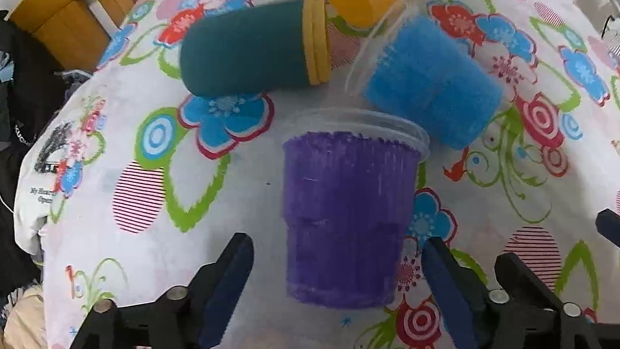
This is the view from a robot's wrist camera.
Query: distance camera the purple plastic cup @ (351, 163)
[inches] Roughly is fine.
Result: Looks like 4 inches.
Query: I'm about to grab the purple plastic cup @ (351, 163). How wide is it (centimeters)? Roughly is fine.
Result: Probably around 6 centimeters.
